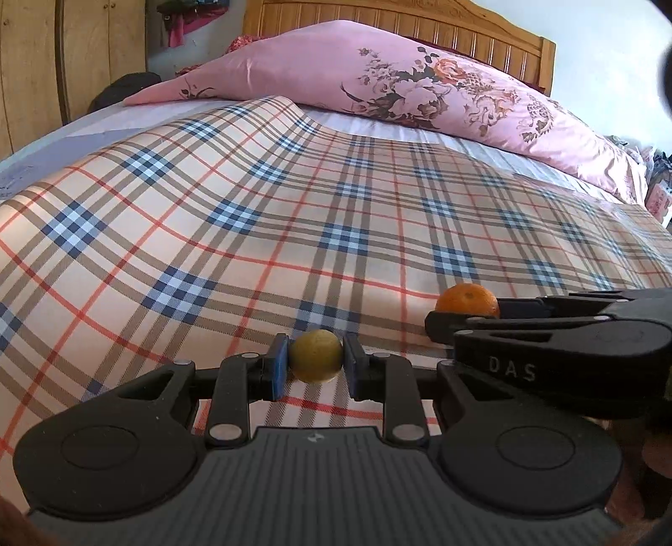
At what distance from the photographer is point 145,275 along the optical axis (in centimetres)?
19.3

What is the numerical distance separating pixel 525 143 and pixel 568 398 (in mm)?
792

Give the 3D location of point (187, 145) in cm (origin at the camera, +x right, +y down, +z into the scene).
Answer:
(-13.9, -12.6, 29.1)

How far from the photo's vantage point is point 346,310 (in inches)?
8.07

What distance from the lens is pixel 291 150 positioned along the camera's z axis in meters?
0.412

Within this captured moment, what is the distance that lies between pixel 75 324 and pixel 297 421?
143mm

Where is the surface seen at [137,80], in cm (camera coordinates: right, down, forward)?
(-106.5, -108.6, 135.6)

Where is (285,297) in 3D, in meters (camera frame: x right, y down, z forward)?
(-0.023, 0.021, 0.206)

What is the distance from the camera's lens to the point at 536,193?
0.377 metres

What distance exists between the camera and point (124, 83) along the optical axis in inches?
51.89

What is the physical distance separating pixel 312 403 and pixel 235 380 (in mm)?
83

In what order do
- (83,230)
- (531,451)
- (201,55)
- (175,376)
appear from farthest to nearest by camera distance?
(201,55) > (83,230) > (175,376) > (531,451)

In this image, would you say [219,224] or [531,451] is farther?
[219,224]

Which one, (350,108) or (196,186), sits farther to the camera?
(350,108)

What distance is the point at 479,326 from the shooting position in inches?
5.00

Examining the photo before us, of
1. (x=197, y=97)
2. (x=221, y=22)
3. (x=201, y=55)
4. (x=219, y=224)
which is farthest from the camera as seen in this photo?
(x=201, y=55)

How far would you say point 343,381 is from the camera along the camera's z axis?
16.5 cm

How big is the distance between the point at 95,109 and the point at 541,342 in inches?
78.64

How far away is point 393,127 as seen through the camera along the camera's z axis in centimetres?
64.7

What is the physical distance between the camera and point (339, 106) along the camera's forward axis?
0.647 meters

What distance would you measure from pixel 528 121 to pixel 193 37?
2116mm

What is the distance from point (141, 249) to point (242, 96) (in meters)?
0.615

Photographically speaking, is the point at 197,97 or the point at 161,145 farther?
the point at 197,97
